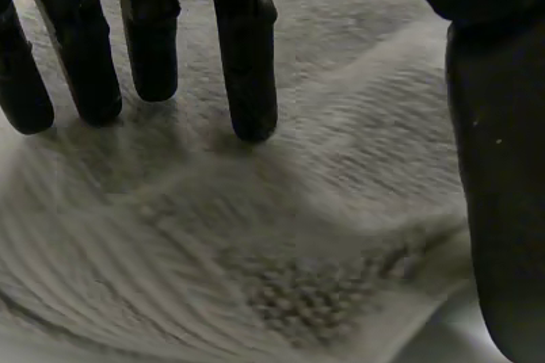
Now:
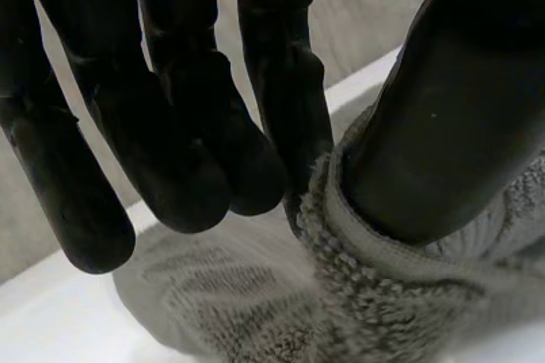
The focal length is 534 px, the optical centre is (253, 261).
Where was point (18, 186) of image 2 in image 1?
out of view
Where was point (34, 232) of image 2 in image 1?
out of view
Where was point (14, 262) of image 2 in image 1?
out of view
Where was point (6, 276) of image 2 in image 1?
out of view
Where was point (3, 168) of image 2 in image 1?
out of view
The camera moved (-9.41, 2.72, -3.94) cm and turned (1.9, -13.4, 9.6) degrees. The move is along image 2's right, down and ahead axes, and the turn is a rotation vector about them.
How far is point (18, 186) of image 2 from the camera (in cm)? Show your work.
Match in image 1: out of view, so can't triangulate
Estimated depth ≈ 60.1 cm
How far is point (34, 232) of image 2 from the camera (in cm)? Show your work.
Match in image 1: out of view, so can't triangulate
Estimated depth ≈ 61.9 cm
